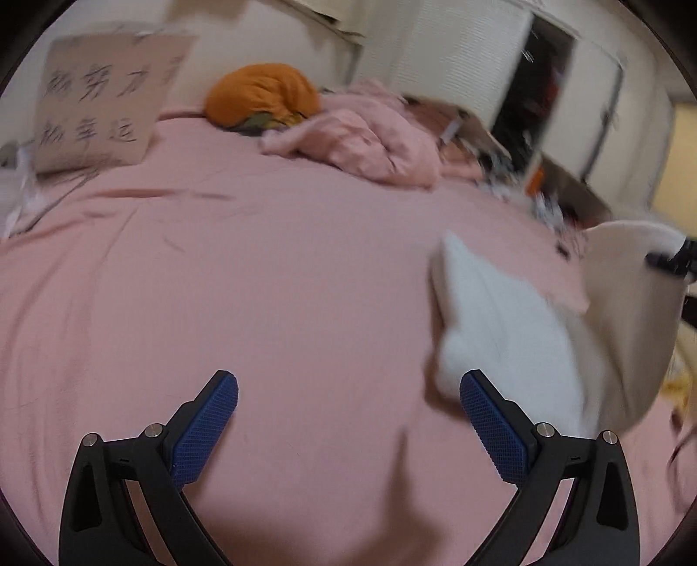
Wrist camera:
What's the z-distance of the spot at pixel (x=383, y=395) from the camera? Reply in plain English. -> 0.154 m or so.
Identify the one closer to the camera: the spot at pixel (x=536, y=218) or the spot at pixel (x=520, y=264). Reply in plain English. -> The spot at pixel (x=520, y=264) is nearer the lens.
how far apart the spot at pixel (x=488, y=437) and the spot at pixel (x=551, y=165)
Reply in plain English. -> Just about 1.823 m.
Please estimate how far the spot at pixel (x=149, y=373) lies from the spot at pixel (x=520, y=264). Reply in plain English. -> 0.573 m or so.
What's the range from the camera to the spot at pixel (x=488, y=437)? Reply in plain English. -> I'd estimate 0.078 m.
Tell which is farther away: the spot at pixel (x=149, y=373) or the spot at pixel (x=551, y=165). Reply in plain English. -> The spot at pixel (x=551, y=165) is more distant.
